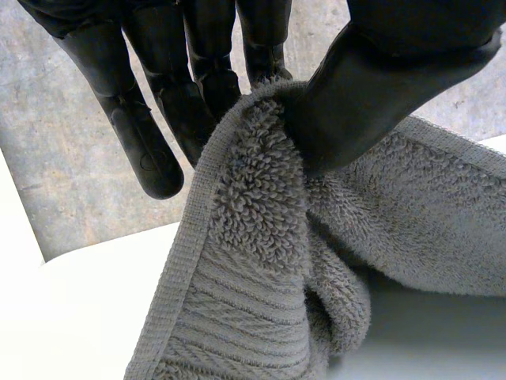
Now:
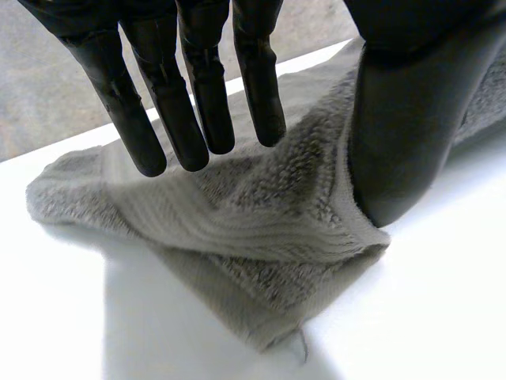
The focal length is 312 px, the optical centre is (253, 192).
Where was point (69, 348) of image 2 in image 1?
out of view
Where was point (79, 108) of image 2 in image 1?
[153, 207]
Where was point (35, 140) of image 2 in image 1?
[110, 232]
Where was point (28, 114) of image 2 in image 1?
[111, 210]
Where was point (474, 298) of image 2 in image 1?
out of view
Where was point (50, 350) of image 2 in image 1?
out of view
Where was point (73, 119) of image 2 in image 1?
[145, 217]
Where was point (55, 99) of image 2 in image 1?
[135, 198]
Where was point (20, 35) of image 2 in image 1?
[121, 147]
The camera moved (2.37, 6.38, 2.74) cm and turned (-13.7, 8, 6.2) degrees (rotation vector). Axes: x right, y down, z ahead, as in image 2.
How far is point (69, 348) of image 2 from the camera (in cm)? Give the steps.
Same point in image 1: out of view, so can't triangulate
Estimated depth ≈ 24.0 cm
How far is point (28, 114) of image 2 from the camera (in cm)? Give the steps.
Same point in image 1: (111, 210)
Lens distortion: small
Corrected for the turn = (111, 210) rotated by (13.7, -8, -6.2) degrees = (52, 153)
Parallax in y = 153 − 114 = 39 px
Pixels from centre = 153 − 192 = -39 px
Depth = (focal length × move down − pixels from centre × move ahead) ÷ parallax = (312 × 6.38 − (-39) × 2.74) ÷ 39 = (1990.56 − (-106.86)) ÷ 39 = 2097.42 ÷ 39 = 53.8 cm
